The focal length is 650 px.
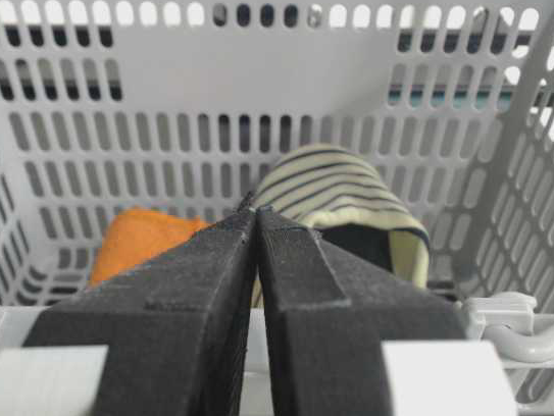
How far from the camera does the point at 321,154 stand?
0.465 m

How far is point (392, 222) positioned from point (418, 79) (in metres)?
0.139

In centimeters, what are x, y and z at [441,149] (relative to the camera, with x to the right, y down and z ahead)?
(13.0, -4.6, 51.4)

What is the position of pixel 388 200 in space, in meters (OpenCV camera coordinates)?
(0.070, -0.005, 0.407)

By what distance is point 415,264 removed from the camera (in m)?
0.387

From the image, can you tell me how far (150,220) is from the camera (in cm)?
44.7

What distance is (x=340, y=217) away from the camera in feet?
1.247

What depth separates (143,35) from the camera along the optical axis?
1.397 ft

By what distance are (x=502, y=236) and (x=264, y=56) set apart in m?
0.224

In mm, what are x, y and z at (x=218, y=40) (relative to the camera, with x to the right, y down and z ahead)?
(-39, -112, 430)

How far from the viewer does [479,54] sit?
44.4 cm

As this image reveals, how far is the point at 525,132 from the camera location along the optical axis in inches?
18.40

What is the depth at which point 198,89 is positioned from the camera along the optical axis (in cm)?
45.5

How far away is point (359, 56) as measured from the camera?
0.441m

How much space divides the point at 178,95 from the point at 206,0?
0.250ft

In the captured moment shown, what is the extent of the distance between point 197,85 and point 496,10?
206mm

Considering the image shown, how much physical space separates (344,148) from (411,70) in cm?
7.9

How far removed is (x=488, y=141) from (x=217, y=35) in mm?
224
